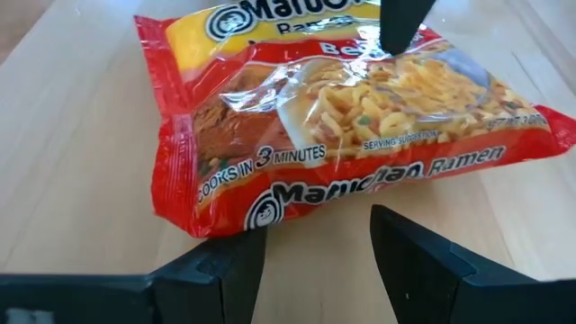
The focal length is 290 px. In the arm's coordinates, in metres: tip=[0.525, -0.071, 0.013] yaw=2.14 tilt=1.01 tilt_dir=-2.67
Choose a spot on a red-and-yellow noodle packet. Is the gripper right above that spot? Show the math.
Red-and-yellow noodle packet: at (309, 120)
Going straight down, the gripper lands at: (317, 215)
Offset right in the image ~ -0.010 m
Offset up in the image ~ 0.015 m
Image right, in the arm's axes = (cos(yaw), sin(yaw)) = (cos(2.14), sin(2.14)) = (-0.539, 0.842)
Image up, in the arm's axes = (-sin(yaw), cos(yaw)) = (-0.842, -0.539)
Move = offset right * image right + offset up * image up = -0.010 * (-0.539, 0.842) + 0.015 * (-0.842, -0.539) = (-0.007, -0.017) m
Goal = tip + move = (0.525, -0.071) + (-0.007, -0.017) = (0.518, -0.088) m
Length of the move = sqrt((-0.007)**2 + (-0.017)**2) = 0.018 m
Lined up (within 0.02 m)? 0.018 < 0.02, so yes
